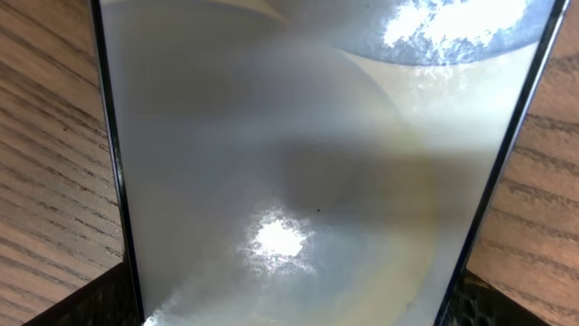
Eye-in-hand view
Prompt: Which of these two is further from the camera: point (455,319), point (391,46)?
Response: Point (455,319).

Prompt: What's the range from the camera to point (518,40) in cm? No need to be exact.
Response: 6 cm.

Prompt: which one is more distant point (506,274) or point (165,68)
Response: Point (506,274).

